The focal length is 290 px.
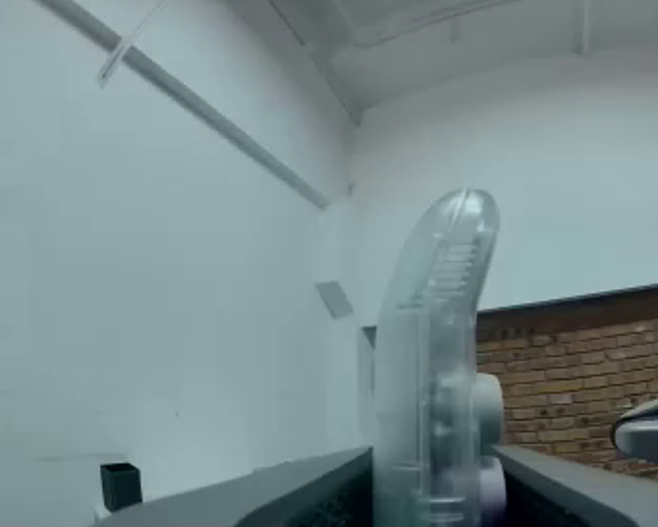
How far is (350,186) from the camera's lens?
2.10m

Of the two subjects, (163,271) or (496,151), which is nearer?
(163,271)

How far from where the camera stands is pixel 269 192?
1.58m

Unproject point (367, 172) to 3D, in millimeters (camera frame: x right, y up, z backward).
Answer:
(249, 643, -2060)

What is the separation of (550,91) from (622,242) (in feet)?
3.78

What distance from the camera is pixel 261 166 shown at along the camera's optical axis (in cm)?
155.7

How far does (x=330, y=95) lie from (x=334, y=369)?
1910 mm

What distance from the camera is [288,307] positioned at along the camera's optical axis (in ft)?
4.95

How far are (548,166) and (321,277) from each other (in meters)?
1.44

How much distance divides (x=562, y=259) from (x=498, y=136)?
900 mm

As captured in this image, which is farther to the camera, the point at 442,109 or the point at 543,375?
the point at 442,109

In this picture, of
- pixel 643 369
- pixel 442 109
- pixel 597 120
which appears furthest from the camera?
pixel 442 109

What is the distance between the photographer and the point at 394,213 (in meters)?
1.79

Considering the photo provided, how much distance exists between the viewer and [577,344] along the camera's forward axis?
1.05 m

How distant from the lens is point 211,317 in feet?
3.84

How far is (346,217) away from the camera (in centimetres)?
182.8

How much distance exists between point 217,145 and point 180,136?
0.18 m

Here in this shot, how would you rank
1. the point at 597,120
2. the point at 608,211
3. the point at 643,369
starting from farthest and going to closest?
the point at 597,120 > the point at 608,211 > the point at 643,369

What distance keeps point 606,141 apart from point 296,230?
1.85 meters

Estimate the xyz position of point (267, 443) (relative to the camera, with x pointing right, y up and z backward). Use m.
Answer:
(-0.311, -0.762, -1.181)

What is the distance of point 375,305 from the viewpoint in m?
1.66

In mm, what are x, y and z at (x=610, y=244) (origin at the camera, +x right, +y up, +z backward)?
(1326, 149, -988)

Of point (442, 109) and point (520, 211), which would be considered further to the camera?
point (442, 109)
